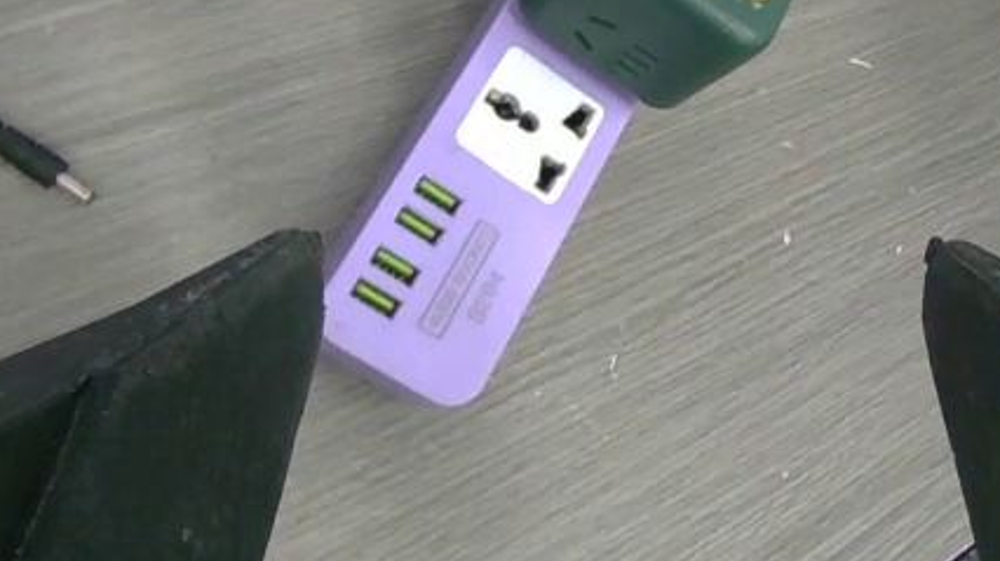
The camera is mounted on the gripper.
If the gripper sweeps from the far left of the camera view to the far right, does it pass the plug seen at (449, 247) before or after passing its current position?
before
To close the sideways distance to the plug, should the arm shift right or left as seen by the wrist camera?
left
